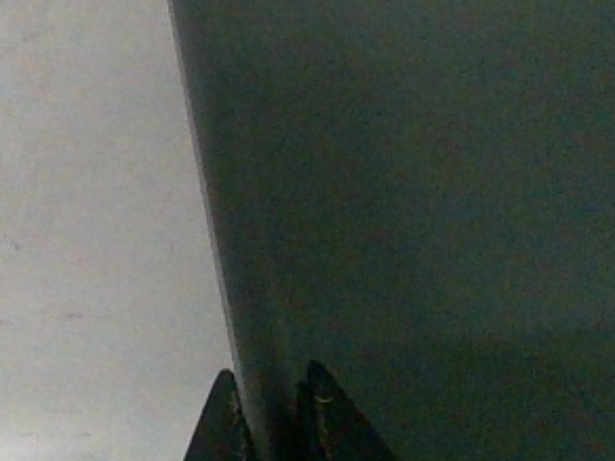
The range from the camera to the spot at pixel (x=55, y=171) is 20.8cm.
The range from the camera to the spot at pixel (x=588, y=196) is 12.8cm.
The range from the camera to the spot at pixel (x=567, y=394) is 11.3cm.
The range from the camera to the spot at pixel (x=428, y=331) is 11.3cm.
